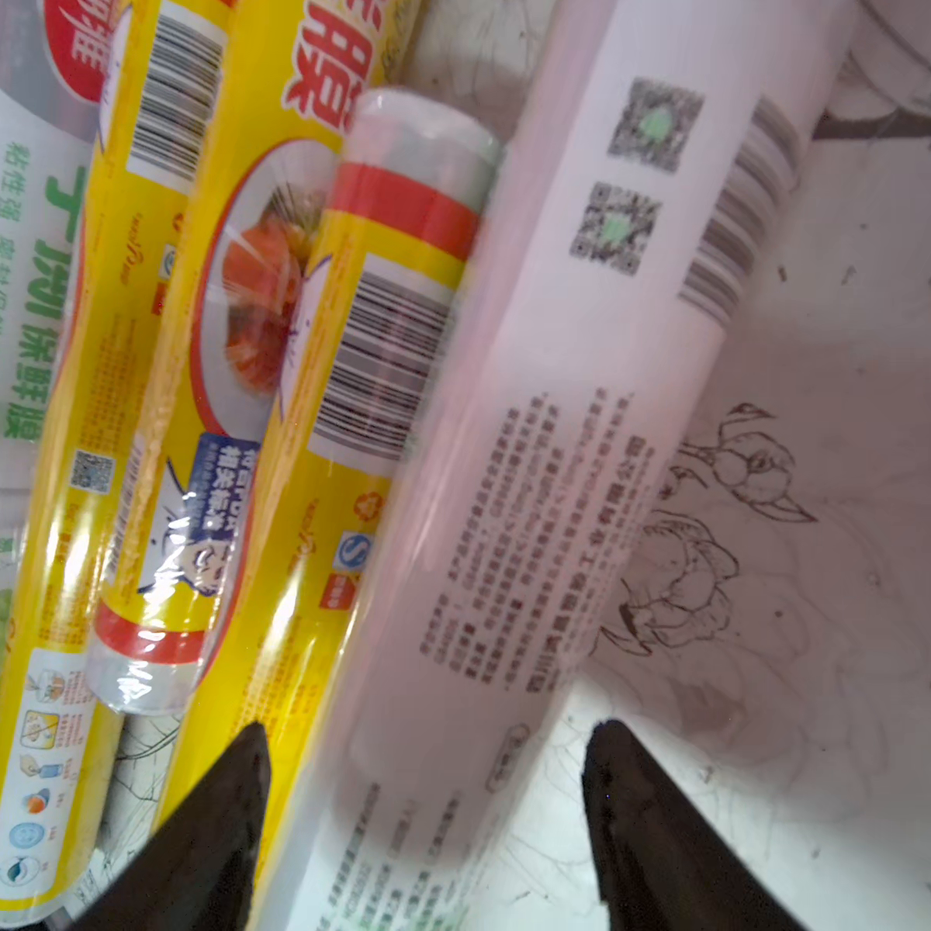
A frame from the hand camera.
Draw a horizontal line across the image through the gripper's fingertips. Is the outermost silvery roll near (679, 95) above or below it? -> above
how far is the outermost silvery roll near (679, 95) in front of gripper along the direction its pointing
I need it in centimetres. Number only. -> 2.3
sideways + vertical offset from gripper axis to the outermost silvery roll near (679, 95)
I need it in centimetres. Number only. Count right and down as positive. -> [+3.4, -9.7]
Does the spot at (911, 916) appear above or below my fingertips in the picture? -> below
